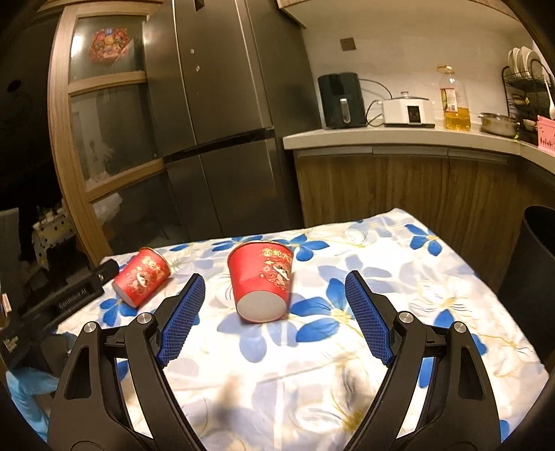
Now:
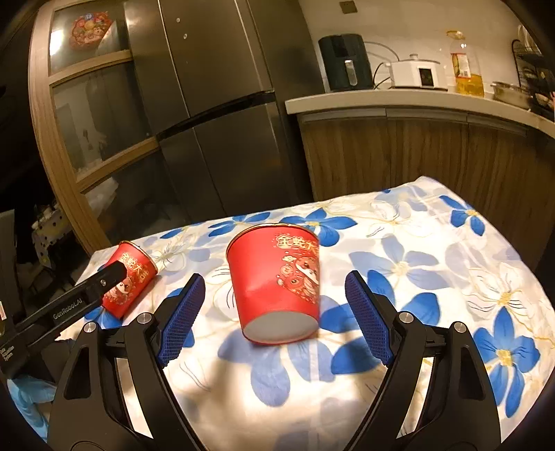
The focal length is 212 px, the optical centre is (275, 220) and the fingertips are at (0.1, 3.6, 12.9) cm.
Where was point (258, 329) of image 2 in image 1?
[248, 310]
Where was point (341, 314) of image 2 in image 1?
[306, 305]
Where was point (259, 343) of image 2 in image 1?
[248, 320]
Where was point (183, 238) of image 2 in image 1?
[190, 251]
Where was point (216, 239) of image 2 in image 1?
[218, 253]
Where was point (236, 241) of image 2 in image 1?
[235, 251]
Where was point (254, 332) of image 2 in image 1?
[245, 312]
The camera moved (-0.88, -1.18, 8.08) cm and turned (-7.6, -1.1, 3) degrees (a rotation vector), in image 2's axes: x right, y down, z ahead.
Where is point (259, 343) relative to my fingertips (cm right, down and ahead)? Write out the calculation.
Same point in image 1: (248, 320)
Lens distortion: noticeable, but triangulation still works here
Without the rotation = (248, 320) rotated by (7.6, 1.1, -3) degrees = (258, 288)
Shift in y = 288 - 343 = -55 px
Pixels from centre = 288 - 220 = 68 px
Depth = (focal length * move down - pixels from centre * move ahead) / shift = (212 * (-1.18) - 68 * 8.08) / (-55) = (-250.16 - 549.44) / (-55) = -799.6 / (-55) = 14.5 cm
Right of the camera ≈ -1.2 cm
Down from the camera ≈ 9.6 cm
From the fingertips = (right, down, depth) - fingertips = (-1.2, 9.6, 14.5) - (0.1, 3.6, 12.9) = (-1.3, 6.0, 1.6) cm
Is that point where the fingertips would close? no
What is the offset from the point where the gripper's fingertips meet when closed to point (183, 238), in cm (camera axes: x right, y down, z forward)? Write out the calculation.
Same point in image 1: (190, 251)
Lens distortion: small
Without the rotation = (190, 251) rotated by (7.6, 1.1, -3) degrees = (197, 227)
Shift in x = 197 - 183 = 14 px
Pixels from centre = 197 - 275 = -78 px
Depth = (focal length * move right - pixels from centre * move ahead) / shift = (212 * (-0.88) - (-78) * 8.08) / 14 = (-186.56 - (-630.24)) / 14 = 443.68 / 14 = 31.7 cm
Right of the camera ≈ -14.6 cm
Down from the camera ≈ 2.8 cm
From the fingertips = (right, down, depth) - fingertips = (-14.6, 2.8, 31.7) - (0.1, 3.6, 12.9) = (-14.7, -0.8, 18.8) cm
Is that point where the fingertips would close? no
